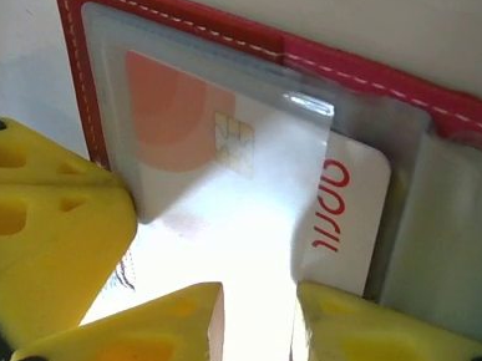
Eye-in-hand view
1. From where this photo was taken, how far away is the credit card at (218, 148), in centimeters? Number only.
8.9
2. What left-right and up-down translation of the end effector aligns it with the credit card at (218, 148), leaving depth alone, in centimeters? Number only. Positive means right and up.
-0.8, 2.9
